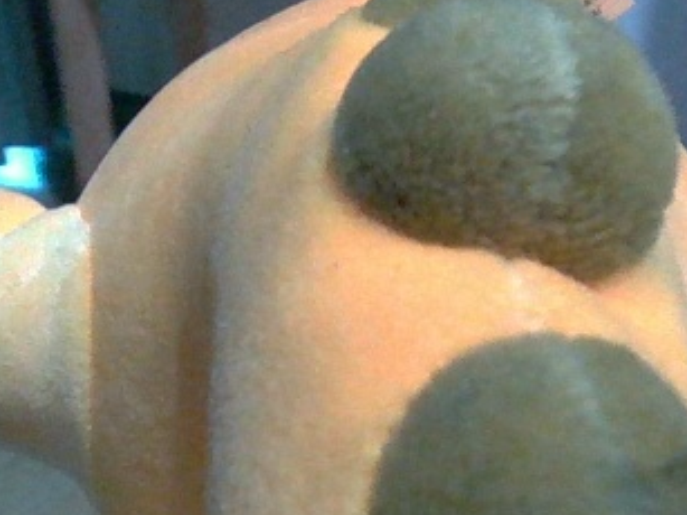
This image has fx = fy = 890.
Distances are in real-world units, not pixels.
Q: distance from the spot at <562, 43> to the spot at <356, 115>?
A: 15 mm
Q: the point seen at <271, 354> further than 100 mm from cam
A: No
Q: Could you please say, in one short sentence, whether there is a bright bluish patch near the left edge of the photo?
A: Yes, there is a bright bluish patch near the left edge.
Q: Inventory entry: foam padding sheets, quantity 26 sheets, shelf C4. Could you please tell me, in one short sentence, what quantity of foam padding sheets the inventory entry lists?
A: The entry lists 26 sheets of foam padding.
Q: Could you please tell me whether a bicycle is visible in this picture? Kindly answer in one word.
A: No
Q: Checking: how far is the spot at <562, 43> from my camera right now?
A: 63 mm
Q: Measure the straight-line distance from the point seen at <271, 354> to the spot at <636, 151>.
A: 29 mm
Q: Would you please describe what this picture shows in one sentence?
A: The picture is a close-up of a smooth, peach-coloured curved surface with rounded, dark greenish-brown lumps that look fuzzy.
